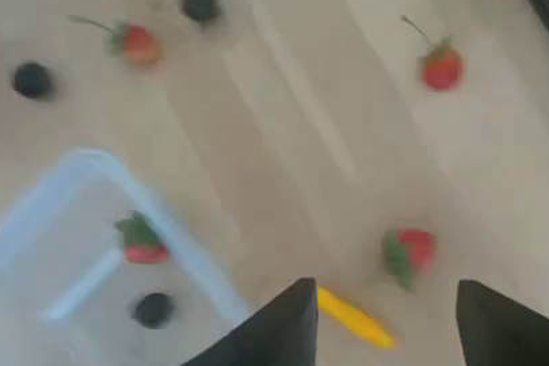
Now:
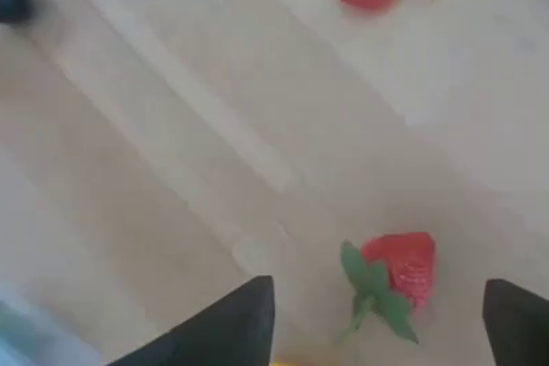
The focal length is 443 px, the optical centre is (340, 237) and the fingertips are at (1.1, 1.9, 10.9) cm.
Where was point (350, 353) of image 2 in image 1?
[369, 292]
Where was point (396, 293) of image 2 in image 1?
[407, 264]
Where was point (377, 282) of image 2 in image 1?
[397, 254]
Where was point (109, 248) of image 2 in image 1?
[229, 187]
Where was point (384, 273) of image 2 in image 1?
[403, 252]
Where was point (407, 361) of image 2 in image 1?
[402, 305]
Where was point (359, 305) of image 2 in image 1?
[384, 266]
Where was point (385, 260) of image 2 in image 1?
[406, 242]
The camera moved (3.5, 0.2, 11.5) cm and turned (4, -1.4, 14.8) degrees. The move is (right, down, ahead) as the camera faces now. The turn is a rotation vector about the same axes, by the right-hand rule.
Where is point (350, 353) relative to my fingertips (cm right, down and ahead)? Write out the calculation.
Same point in image 1: (369, 292)
Lens distortion: small
With the camera's turn undone = (369, 292) rotated by (-4, 1.4, -14.8) degrees = (397, 313)
Disparity in x = 397 - 350 = 47 px
Pixels from centre = 397 - 340 = 57 px
Depth = (focal length * move right - pixels from centre * move ahead) / disparity = (443 * 3.5 - 57 * 11.5) / 47 = (1550.5 - 655.5) / 47 = 895 / 47 = 19.0 cm
Right of the camera = (x - centre x) * depth / focal length = (350 - 340) * 19.0 / 443 = 0.4 cm
Down from the camera = (y - centre y) * depth / focal length = (353 - 237) * 19.0 / 443 = 5.0 cm
Offset = (right, down, depth) - fingertips = (0.4, 5.0, 19.0) - (1.1, 1.9, 10.9) = (-0.7, 3.1, 8.1) cm
Between the fingers? no
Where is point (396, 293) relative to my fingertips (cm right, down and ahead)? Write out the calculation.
Same point in image 1: (407, 264)
Lens distortion: small
With the camera's turn undone = (407, 264) rotated by (-4, 1.4, -14.8) degrees = (427, 275)
Disparity in x = 427 - 396 = 31 px
Pixels from centre = 427 - 340 = 87 px
Depth = (focal length * move right - pixels from centre * move ahead) / disparity = (443 * 3.5 - 87 * 11.5) / 31 = (1550.5 - 1000.5) / 31 = 550 / 31 = 17.7 cm
Right of the camera = (x - centre x) * depth / focal length = (396 - 340) * 17.7 / 443 = 2.2 cm
Down from the camera = (y - centre y) * depth / focal length = (293 - 237) * 17.7 / 443 = 2.2 cm
Offset = (right, down, depth) - fingertips = (2.2, 2.2, 17.7) - (1.1, 1.9, 10.9) = (1.1, 0.3, 6.8) cm
Between the fingers? no
